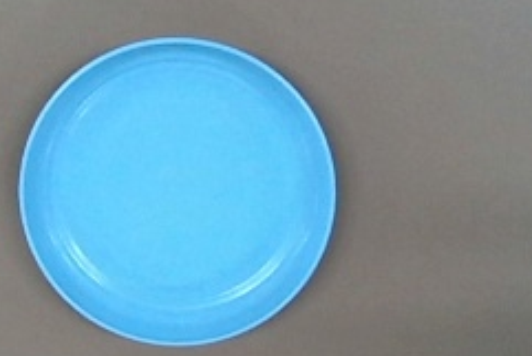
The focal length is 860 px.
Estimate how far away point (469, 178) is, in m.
0.56
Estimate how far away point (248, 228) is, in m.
0.56
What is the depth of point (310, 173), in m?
0.55
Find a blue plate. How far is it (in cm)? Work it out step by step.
Pixel: (179, 162)
Endpoints: (20, 191), (334, 191)
Size in pixels = 334 − 20 = 314 px
Physical size ≈ 20.2 cm
Distance = focal length × physical size / size in pixels = 860 × 20.2 / 314 = 55.3 cm
